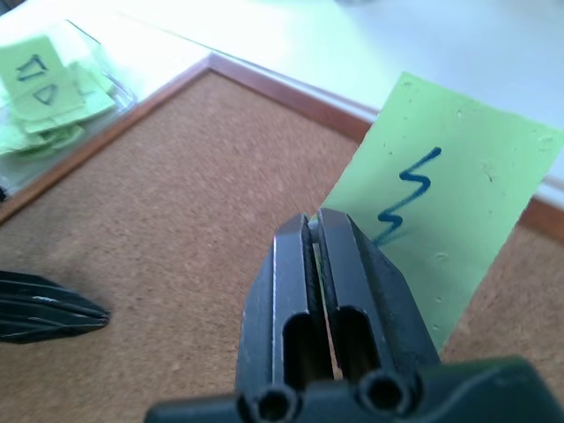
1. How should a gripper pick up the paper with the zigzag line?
Pinch it lightly by an edge or corner so that it doesn't crease or tear.
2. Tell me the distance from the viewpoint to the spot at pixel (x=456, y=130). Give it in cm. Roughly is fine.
By my estimate, the spot at pixel (x=456, y=130) is 11cm from the camera.
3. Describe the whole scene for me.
A dark gripper reaches over a brown, cork-like board with a wooden frame, with a white surface beyond it. A light green sheet with a dark zigzag line is near the gripper's tips, and a clear bag with smaller green pieces is at the upper left. Another dark, pointed object comes in from the left edge.
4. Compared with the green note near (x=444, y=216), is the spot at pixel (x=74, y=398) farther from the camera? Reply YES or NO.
YES
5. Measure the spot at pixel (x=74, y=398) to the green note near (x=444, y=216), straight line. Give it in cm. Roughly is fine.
The real-world distance between the spot at pixel (x=74, y=398) and the green note near (x=444, y=216) is approximately 18cm.
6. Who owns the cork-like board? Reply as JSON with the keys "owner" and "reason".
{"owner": null, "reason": "The photo doesn't show who owns the board, so I can't tell."}
